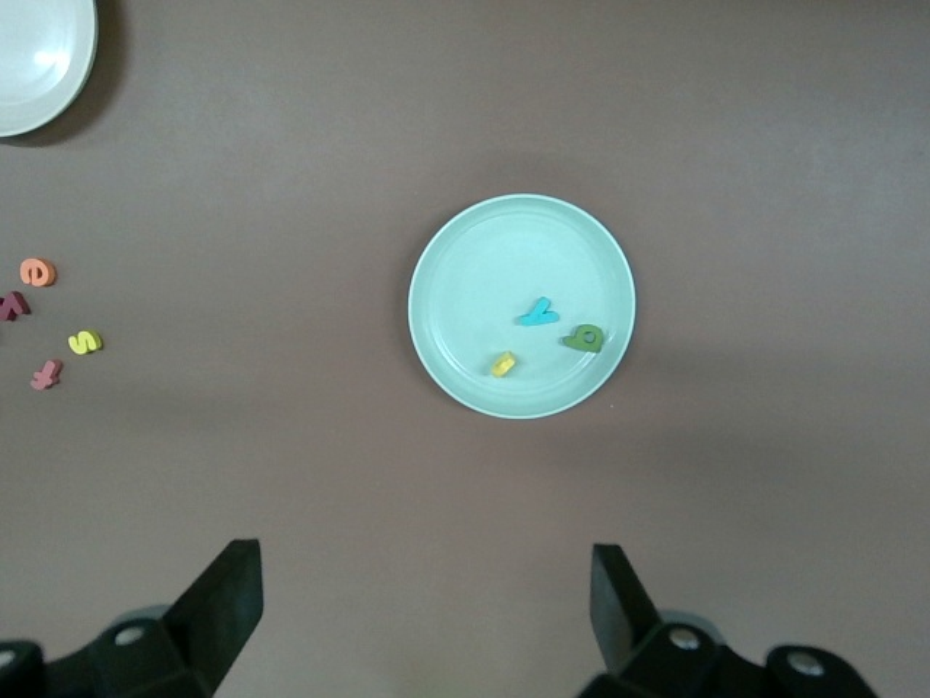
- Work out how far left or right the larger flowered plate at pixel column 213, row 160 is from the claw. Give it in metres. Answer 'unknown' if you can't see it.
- unknown
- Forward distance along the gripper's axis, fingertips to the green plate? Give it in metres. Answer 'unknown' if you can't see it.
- 0.351m.
